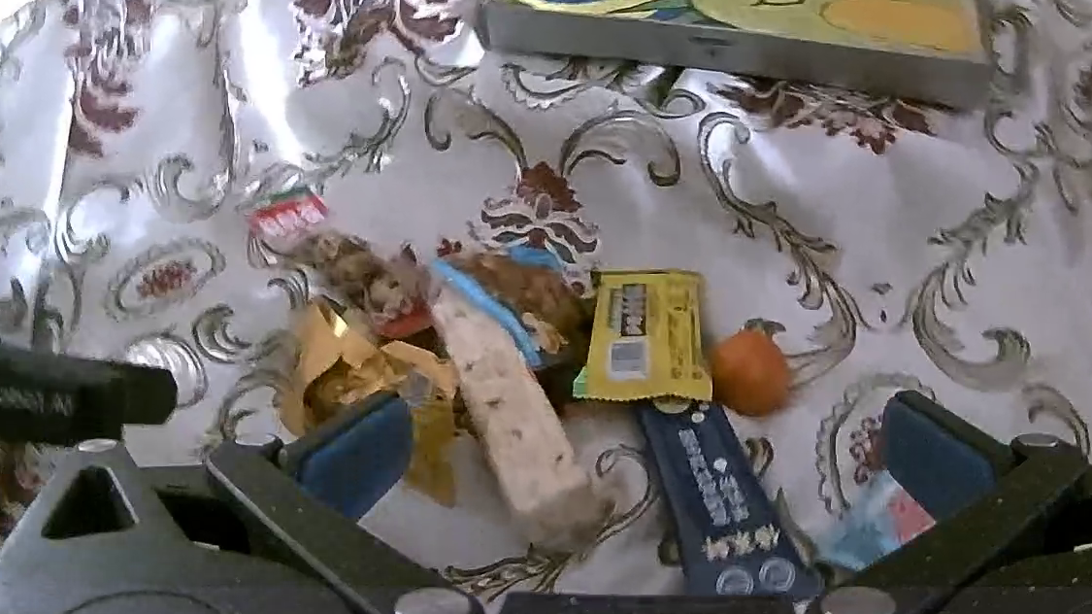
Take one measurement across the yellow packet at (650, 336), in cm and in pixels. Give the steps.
Actual span ≈ 5.1 cm
Endpoints: (589, 336), (701, 336)
Apparent span = 701 − 589 = 112 px
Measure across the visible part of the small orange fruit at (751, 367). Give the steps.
Actual span ≈ 4.1 cm
Endpoints: (746, 328), (758, 417)
Apparent span = √((758 − 746)² + (417 − 328)²) = 90 px
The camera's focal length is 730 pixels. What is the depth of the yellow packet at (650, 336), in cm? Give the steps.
Distance from the camera = focal length × actual span ÷ apparent span = 730 × 5.1 ÷ 112 = 33.2 cm
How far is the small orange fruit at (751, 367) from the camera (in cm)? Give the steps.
Distance from the camera = focal length × actual span ÷ apparent span = 730 × 4.1 ÷ 90 = 33.3 cm
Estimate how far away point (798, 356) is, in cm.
34.4
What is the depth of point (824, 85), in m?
0.453
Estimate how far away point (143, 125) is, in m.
0.409
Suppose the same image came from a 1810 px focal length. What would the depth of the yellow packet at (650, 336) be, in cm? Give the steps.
Distance from the camera = focal length × actual span ÷ apparent span = 1810 × 5.1 ÷ 112 = 82.4 cm
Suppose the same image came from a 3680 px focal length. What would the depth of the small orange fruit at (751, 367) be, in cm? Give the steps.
Distance from the camera = focal length × actual span ÷ apparent span = 3680 × 4.1 ÷ 90 = 167.6 cm
